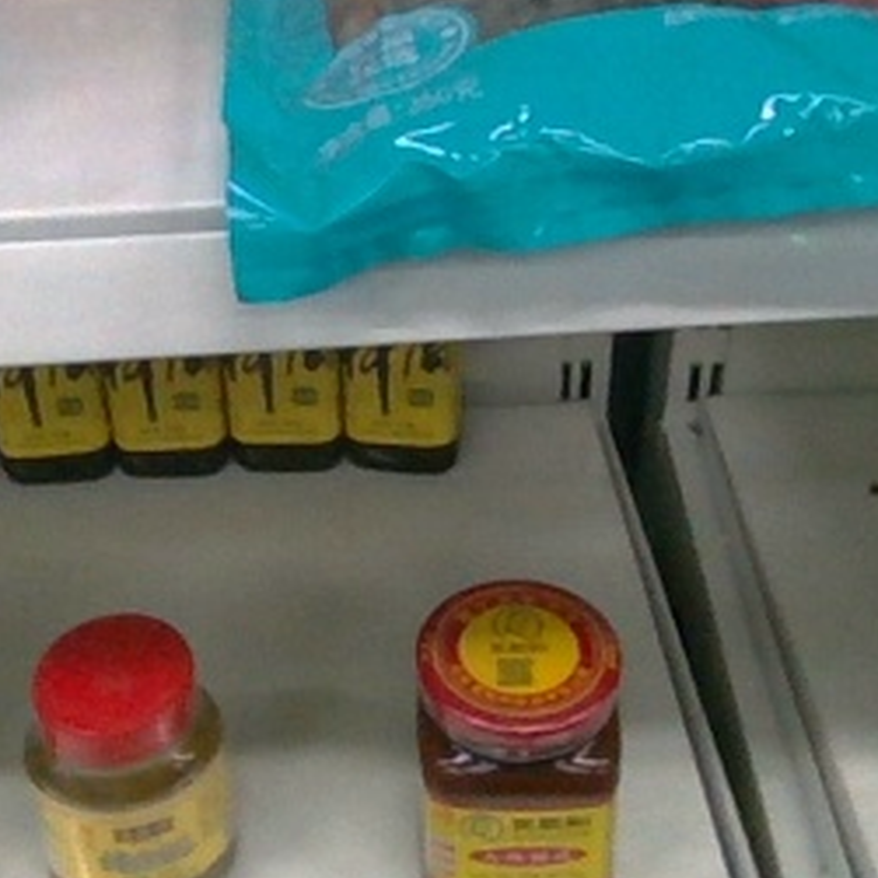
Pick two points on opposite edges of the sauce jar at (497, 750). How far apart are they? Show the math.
Physical size ~ 6.7 cm
Endpoints: (421, 750), (620, 750)
Size in the image = 620 - 421 = 199 px
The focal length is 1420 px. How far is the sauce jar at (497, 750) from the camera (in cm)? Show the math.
Distance from the camera = focal length * physical size / size in the image = 1420 * 6.7 / 199 = 47.8 cm
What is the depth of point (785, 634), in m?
0.642
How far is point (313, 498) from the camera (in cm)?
71.6
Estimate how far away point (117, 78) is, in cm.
40.1
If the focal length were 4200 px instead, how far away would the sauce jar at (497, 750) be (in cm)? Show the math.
Distance from the camera = focal length * physical size / size in the image = 4200 * 6.7 / 199 = 141.4 cm
